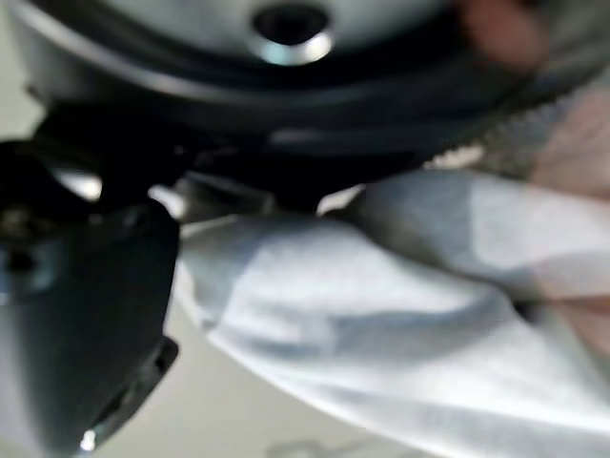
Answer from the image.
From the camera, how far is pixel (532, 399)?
Around 7.3 centimeters
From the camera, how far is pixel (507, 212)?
Around 6.9 centimeters
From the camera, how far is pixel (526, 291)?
Around 7.3 centimeters
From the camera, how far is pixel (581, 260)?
Around 6.6 centimeters
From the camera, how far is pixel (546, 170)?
Around 6.7 centimeters
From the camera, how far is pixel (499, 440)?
Around 8.0 centimeters
